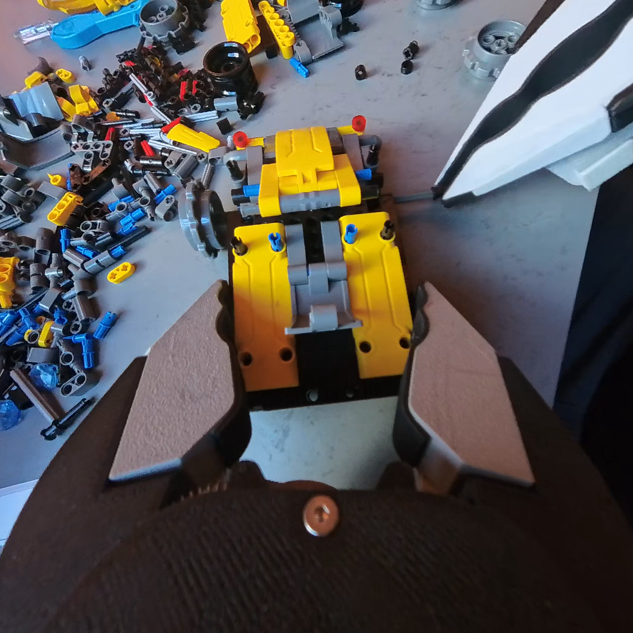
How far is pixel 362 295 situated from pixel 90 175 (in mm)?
201

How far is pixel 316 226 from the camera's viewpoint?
131 mm

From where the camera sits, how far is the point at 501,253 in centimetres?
15.1

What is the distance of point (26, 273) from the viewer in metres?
0.19

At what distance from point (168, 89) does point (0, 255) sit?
15.6 cm

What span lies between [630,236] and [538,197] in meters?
0.14

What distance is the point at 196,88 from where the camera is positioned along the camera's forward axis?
0.665ft

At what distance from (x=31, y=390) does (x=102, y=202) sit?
0.12 m

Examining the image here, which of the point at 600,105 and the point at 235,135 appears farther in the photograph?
the point at 235,135

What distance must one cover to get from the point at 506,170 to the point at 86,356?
0.23 meters

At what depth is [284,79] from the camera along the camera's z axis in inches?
8.04

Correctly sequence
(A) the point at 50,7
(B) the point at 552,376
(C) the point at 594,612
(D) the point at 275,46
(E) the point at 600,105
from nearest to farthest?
(C) the point at 594,612, (E) the point at 600,105, (B) the point at 552,376, (D) the point at 275,46, (A) the point at 50,7

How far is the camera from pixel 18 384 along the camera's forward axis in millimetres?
165

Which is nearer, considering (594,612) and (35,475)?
(594,612)

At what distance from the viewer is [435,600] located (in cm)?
4.2

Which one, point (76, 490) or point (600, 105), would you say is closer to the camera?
point (76, 490)

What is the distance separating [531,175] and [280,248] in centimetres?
14.8

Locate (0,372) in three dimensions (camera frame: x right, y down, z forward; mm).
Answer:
(-174, 30, 170)

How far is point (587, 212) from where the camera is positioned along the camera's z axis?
15.0 cm

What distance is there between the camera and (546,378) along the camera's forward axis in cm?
13.4

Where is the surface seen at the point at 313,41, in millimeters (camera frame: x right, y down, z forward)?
(-1, -199, 208)

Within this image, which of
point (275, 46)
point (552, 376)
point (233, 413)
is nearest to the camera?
point (233, 413)

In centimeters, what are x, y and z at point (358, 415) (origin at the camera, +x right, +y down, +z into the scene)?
(2.1, 4.7, 14.3)
